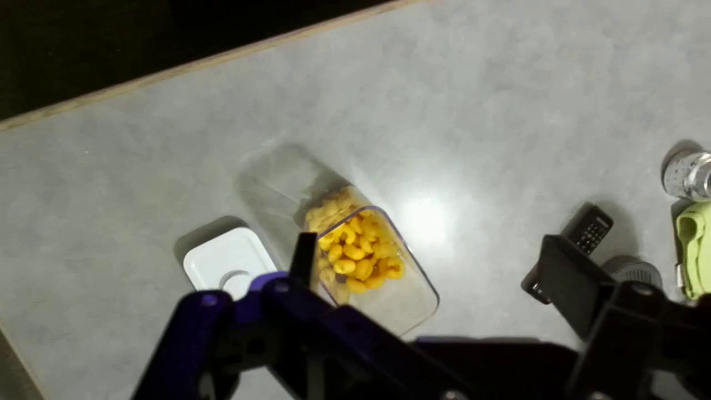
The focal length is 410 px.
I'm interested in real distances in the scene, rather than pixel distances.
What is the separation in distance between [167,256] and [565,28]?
64.8 cm

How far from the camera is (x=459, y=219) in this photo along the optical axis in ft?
2.048

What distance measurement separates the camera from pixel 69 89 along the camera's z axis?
4.067ft

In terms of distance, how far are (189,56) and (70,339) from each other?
0.957 metres

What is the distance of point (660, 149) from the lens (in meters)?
0.663

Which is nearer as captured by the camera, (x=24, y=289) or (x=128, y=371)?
(x=24, y=289)

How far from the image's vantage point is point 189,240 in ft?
1.828

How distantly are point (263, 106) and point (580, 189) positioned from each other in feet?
1.662

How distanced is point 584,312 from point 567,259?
0.059 feet

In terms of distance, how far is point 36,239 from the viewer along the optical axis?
20.66 inches

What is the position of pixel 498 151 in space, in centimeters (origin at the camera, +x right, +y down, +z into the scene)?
(21.4, -7.6, 61.1)

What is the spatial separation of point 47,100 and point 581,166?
4.747 feet

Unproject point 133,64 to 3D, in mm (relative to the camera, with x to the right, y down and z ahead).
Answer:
(-680, -422, 1247)

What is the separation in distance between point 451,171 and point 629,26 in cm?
34.0

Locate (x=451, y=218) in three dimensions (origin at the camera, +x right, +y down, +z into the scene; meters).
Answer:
(0.145, 0.024, 0.621)

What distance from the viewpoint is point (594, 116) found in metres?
0.628

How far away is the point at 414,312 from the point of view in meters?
0.627

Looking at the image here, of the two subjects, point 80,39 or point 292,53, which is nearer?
point 292,53

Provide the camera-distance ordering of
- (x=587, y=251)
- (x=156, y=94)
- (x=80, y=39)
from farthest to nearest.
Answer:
(x=80, y=39) → (x=587, y=251) → (x=156, y=94)

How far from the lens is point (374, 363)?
8.0cm

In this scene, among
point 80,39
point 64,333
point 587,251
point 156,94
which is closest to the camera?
point 156,94

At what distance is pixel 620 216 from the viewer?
678mm

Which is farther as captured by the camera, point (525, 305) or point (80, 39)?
point (80, 39)
